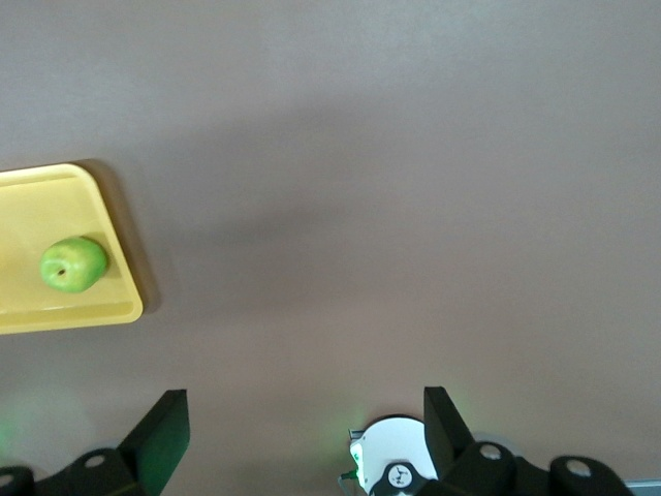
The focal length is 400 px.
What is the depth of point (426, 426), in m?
0.14
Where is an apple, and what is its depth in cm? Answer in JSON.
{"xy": [74, 264], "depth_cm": 56.7}
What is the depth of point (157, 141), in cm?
54.8
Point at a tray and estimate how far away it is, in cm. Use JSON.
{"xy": [42, 202], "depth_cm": 59.5}
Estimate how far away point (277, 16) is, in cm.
47.4
